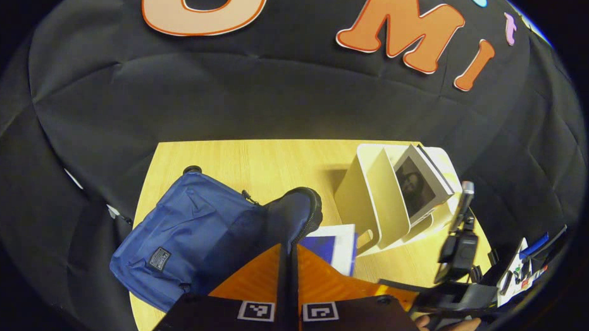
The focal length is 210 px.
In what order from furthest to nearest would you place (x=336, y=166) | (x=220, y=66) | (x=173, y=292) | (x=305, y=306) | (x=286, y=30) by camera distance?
(x=336, y=166)
(x=220, y=66)
(x=286, y=30)
(x=173, y=292)
(x=305, y=306)

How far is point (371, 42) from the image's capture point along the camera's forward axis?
364 millimetres

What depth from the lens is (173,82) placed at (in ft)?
1.302

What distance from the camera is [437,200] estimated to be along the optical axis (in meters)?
0.323

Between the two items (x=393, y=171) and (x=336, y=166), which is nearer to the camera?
(x=393, y=171)

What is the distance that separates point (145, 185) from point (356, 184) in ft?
1.818

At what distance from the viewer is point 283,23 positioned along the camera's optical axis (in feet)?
1.036

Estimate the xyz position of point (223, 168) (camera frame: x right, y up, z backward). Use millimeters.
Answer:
(-205, -10, -560)

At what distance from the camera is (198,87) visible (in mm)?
433

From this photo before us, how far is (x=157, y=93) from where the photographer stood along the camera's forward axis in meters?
0.406

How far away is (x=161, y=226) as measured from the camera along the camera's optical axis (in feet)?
0.984

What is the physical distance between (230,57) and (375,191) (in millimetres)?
497

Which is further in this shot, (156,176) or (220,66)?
(156,176)

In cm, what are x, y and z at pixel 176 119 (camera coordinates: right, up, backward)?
(-34.1, 15.4, -50.3)

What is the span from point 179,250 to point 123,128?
0.448 metres

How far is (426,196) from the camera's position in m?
0.351

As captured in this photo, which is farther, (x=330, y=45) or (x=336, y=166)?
(x=336, y=166)

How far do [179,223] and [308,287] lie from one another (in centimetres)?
33.0

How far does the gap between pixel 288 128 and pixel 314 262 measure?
55.3 centimetres

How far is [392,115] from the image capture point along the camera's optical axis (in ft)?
2.081

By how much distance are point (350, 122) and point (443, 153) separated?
33.3 cm

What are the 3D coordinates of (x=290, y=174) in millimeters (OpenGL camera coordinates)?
(-13, -30, -585)

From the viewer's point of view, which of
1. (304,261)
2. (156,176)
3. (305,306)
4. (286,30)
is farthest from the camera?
(156,176)
